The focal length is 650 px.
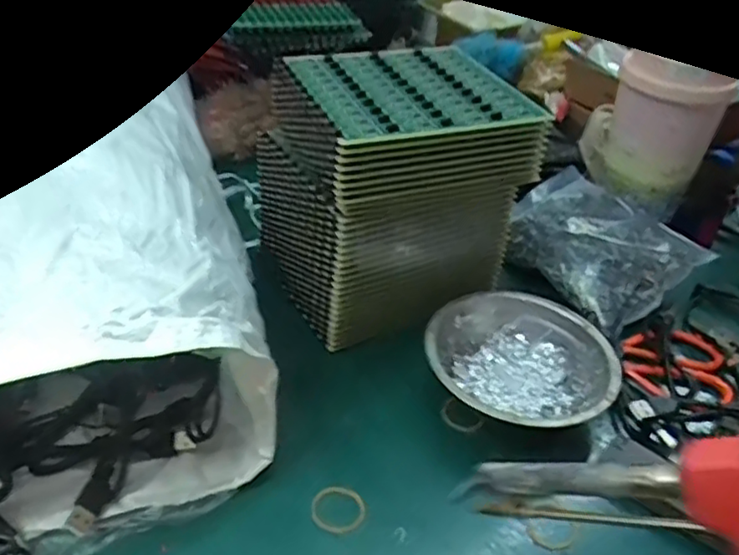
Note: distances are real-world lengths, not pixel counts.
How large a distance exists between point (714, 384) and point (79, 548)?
425 millimetres

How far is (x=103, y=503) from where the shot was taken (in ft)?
1.20

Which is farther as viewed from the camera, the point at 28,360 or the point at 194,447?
the point at 194,447

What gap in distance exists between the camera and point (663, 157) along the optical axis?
536 millimetres

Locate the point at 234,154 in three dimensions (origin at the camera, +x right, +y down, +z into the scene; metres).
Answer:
(-0.144, -0.132, 0.695)

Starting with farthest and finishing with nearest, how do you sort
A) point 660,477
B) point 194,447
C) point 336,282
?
point 336,282
point 194,447
point 660,477

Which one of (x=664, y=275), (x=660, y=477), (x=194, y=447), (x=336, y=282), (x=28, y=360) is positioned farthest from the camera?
(x=664, y=275)

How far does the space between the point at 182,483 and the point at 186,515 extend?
0.02m

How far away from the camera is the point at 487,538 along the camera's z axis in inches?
14.55

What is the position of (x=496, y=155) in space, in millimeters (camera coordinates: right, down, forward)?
(93, -89, 473)

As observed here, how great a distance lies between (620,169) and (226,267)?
1.178 feet

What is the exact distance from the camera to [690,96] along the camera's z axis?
20.22 inches

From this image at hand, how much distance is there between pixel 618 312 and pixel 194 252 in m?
0.33

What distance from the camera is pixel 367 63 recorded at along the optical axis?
0.51 meters

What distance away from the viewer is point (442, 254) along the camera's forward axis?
20.37 inches

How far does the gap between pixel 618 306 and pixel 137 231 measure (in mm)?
364

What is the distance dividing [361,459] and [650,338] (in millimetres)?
250

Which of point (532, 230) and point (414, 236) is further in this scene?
point (532, 230)

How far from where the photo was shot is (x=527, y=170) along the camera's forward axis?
1.591ft

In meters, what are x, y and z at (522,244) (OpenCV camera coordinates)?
(0.137, -0.029, 0.580)

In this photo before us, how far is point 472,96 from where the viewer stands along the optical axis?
1.532 ft

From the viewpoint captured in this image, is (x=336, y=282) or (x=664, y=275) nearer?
(x=336, y=282)

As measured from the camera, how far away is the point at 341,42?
30.99 inches
